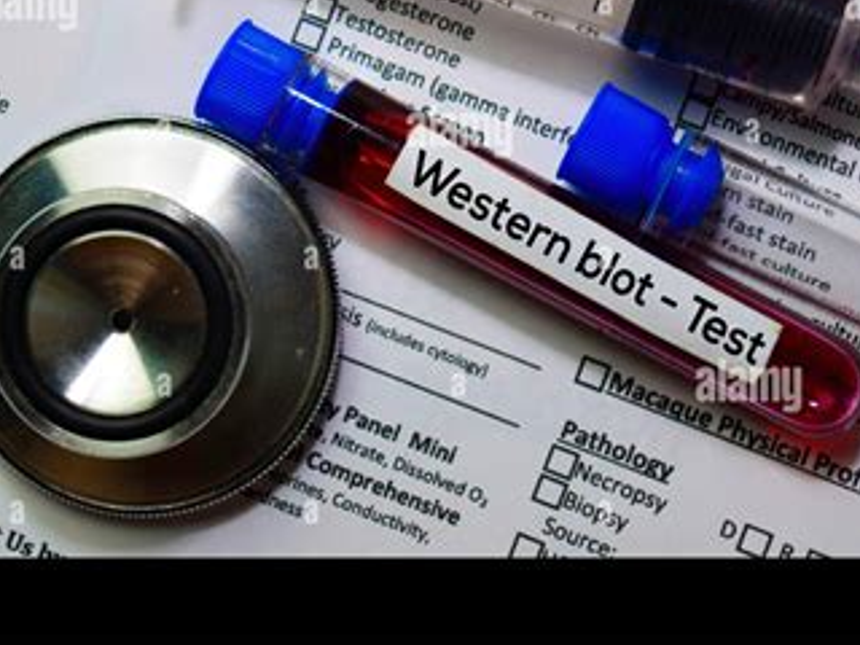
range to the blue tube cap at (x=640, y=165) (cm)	24.5
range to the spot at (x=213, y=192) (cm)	25.3
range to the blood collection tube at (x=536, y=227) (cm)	24.7
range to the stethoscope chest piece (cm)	25.0
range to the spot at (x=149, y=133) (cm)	25.5
